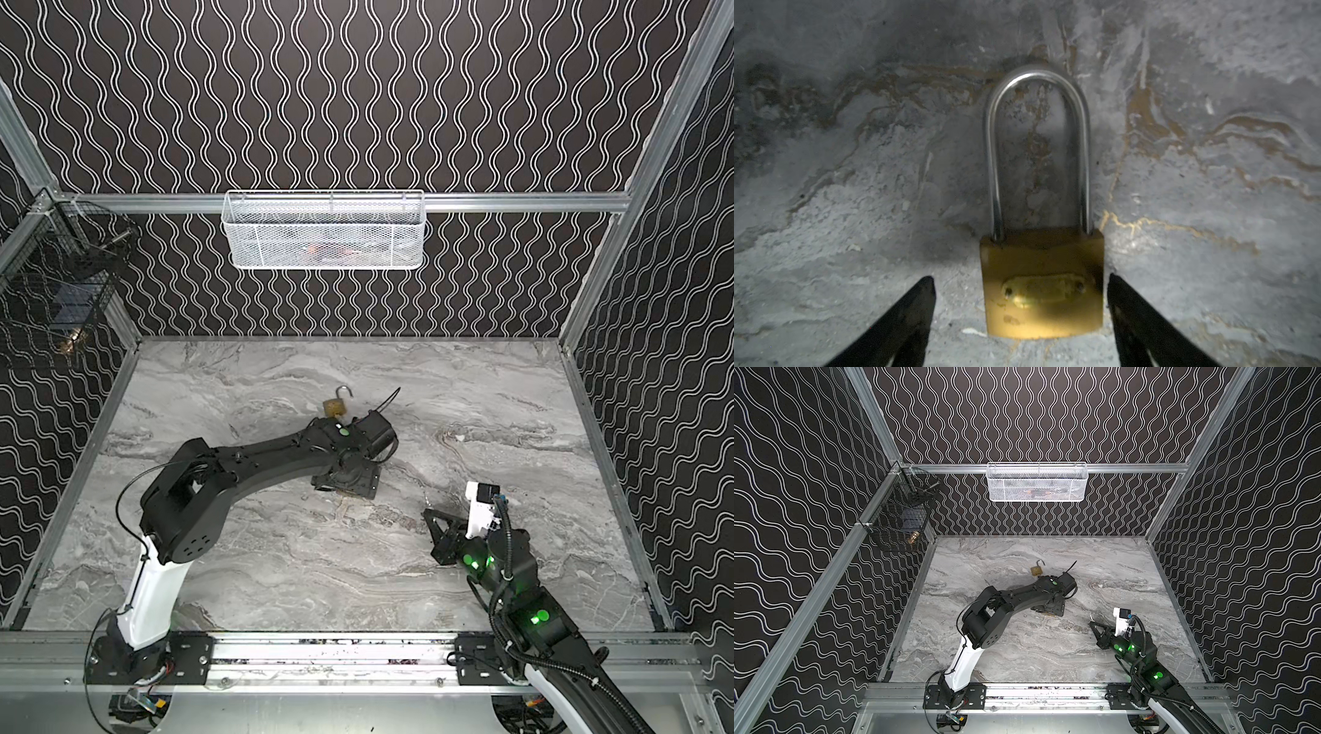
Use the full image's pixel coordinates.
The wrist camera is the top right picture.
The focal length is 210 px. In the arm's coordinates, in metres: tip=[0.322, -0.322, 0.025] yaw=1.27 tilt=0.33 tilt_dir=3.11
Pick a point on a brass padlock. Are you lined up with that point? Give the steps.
Brass padlock: pixel (1042, 286)
Going straight down, the gripper lands at: (1020, 290)
Error right in the image ≈ 0.009 m
Error up in the image ≈ 0.004 m
Image right, in the arm's axes = (cos(yaw), sin(yaw)) = (cos(1.27), sin(1.27)) = (0.296, 0.955)
Image up, in the arm's axes = (-sin(yaw), cos(yaw)) = (-0.955, 0.296)
Move = error right × image right + error up × image up = 0.009 × (0.296, 0.955) + 0.004 × (-0.955, 0.296) = (-0.001, 0.010) m
Goal = tip + move = (0.322, -0.322) + (-0.001, 0.010) = (0.321, -0.312) m
Distance to move = √((-0.001)² + 0.010²) = 0.010 m
Lined up (within 0.02 m)? 0.010 < 0.02, so yes
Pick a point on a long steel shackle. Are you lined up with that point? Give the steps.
Long steel shackle: pixel (992, 159)
Going straight down, the gripper lands at: (1020, 290)
Error right in the image ≈ -0.014 m
Error up in the image ≈ 0.055 m
Image right, in the arm's axes = (cos(yaw), sin(yaw)) = (cos(1.27), sin(1.27)) = (0.296, 0.955)
Image up, in the arm's axes = (-sin(yaw), cos(yaw)) = (-0.955, 0.296)
Move = error right × image right + error up × image up = -0.014 × (0.296, 0.955) + 0.055 × (-0.955, 0.296) = (-0.057, 0.003) m
Goal = tip + move = (0.322, -0.322) + (-0.057, 0.003) = (0.265, -0.319) m
Distance to move = √((-0.057)² + 0.003²) = 0.057 m
Lined up (within 0.02 m)? 0.057 ≥ 0.02, so no
